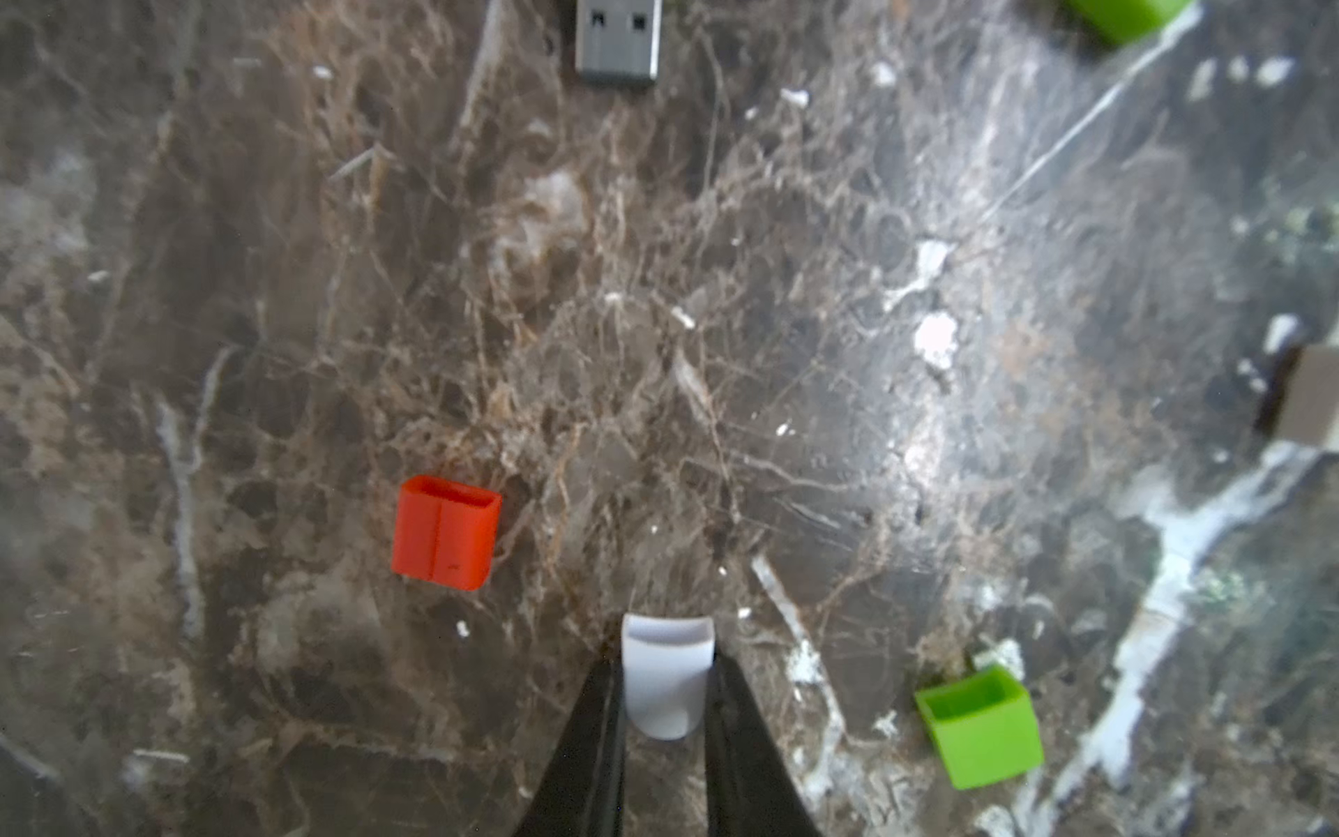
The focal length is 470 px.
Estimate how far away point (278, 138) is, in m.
0.079
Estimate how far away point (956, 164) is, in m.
0.076
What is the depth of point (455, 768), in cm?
10.4
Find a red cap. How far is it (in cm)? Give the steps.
Location: (448, 513)
Opposite edges: (396, 524), (494, 541)
Size in pixels = √((494 - 396)² + (541 - 524)²) = 99 px
Physical size ≈ 1.7 cm
Distance from the camera = focal length · physical size / size in pixels = 470 · 1.7 / 99 = 8.1 cm
